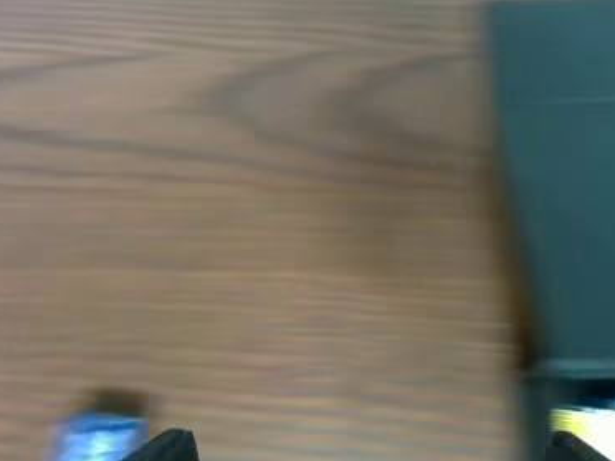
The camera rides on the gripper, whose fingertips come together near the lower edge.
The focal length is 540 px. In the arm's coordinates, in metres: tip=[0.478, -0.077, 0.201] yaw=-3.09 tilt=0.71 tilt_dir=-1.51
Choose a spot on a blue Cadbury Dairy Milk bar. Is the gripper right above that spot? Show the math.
Blue Cadbury Dairy Milk bar: pixel (98, 437)
Spot straight below the gripper: (368, 424)
Gap right in the image ≈ -0.140 m
Gap up in the image ≈ -0.007 m
Image right, in the arm's axes = (cos(yaw), sin(yaw)) = (cos(-3.09), sin(-3.09)) = (-0.999, -0.052)
Image up, in the arm's axes = (-sin(yaw), cos(yaw)) = (0.052, -0.999)
Move = gap right * image right + gap up * image up = -0.140 * (-0.999, -0.052) + (-0.007) * (0.052, -0.999) = (0.139, 0.014) m
Target = tip + move = (0.478, -0.077) + (0.139, 0.014) = (0.617, -0.063) m
Distance to move = sqrt(0.139^2 + 0.014^2) = 0.140 m
Lined up (within 0.02 m)? 0.140 >= 0.02, so no
